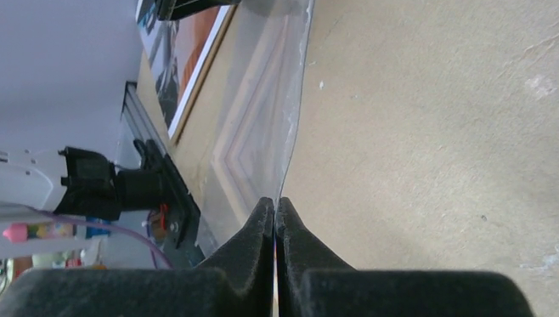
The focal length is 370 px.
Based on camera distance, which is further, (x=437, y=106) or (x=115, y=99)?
(x=115, y=99)

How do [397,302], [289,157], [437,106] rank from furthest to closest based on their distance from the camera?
1. [289,157]
2. [437,106]
3. [397,302]

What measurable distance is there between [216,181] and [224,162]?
0.032 metres

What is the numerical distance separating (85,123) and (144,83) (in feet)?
0.633

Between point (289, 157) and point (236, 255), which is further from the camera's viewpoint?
point (289, 157)

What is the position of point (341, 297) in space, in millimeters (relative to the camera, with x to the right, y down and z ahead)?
(5, 12, 33)

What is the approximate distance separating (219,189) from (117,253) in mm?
508

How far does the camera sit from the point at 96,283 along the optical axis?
1.32 inches

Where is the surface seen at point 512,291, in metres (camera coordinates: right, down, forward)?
(0.021, 0.012, 0.033)

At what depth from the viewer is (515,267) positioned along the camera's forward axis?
0.586ft

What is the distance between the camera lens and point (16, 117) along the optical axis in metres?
0.678

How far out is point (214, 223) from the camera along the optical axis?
442mm

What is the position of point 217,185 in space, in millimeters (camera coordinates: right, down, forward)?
(-74, 32, 435)

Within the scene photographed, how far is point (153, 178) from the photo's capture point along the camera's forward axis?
540 millimetres

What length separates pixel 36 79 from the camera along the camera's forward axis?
0.661m

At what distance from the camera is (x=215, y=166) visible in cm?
43.8

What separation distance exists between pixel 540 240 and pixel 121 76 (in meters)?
0.743

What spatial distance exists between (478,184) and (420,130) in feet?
0.151

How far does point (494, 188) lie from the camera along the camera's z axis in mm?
187

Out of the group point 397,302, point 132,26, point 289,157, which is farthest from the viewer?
point 132,26

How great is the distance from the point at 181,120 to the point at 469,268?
1.354ft

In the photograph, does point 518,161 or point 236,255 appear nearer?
point 236,255

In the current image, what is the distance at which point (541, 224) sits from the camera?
0.558 feet
